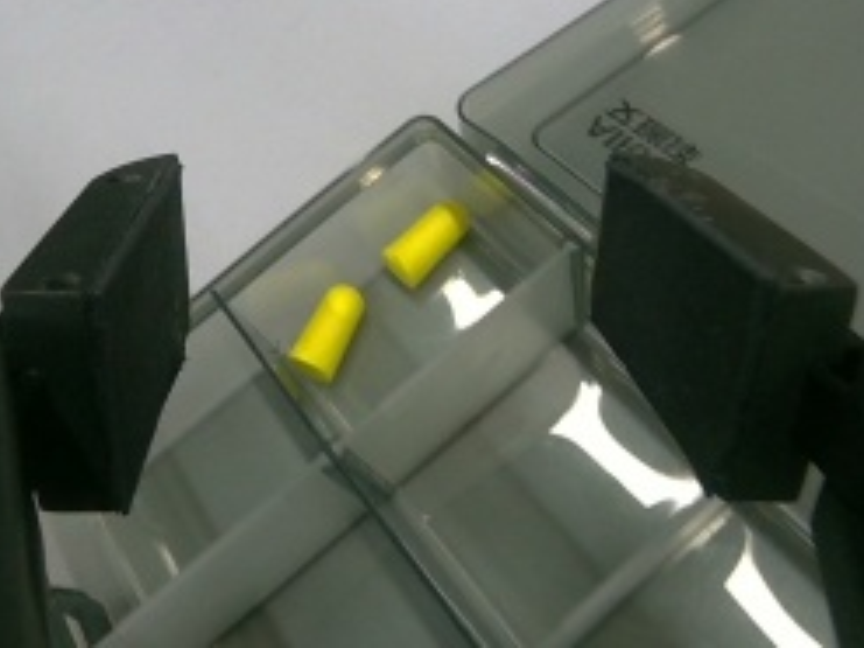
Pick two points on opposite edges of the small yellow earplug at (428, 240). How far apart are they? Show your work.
Real span ≈ 2.5 cm
Opposite edges: (394, 275), (461, 208)
Apparent span = √((461 - 394)² + (275 - 208)²) = 95 px
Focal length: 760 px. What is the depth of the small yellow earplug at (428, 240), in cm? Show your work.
Distance = focal length × real span / apparent span = 760 × 2.5 / 95 = 20.0 cm
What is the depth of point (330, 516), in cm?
16.5
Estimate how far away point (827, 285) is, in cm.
7.1
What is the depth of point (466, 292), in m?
0.198
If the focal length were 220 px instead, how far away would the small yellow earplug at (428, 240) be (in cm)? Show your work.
Distance = focal length × real span / apparent span = 220 × 2.5 / 95 = 5.8 cm
